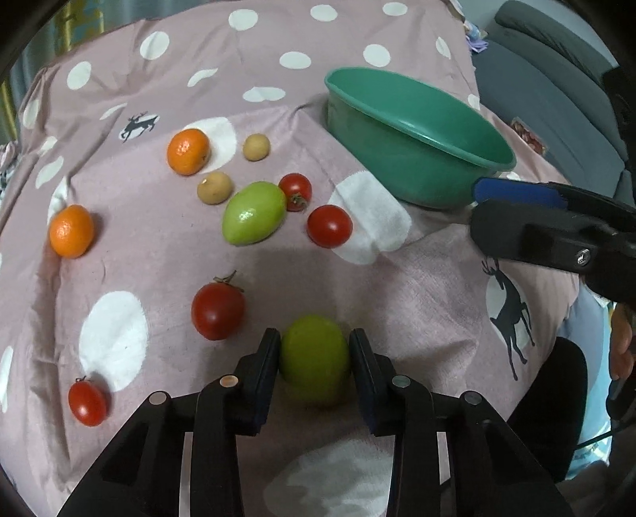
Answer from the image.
> If you stretched a string from the bowl at x=417, y=131 straight to point x=245, y=428, how long would it be? A rough figure will do. Answer "none" if you can't see it.
Approx. 178 millimeters.
> Who's farther from the camera here, point x=449, y=443 or point x=377, y=199?
Point x=377, y=199.
> What's the camera depth reading for the green fruit at x=314, y=360? A rough figure will do. Answer "none" if you can't see it.
Approx. 98 millimeters.
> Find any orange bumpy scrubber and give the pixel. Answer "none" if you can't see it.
none
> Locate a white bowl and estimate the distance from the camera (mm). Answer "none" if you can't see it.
none
> Quick one: depth of point x=269, y=293? A rough figure will do.
Approx. 148 millimeters.
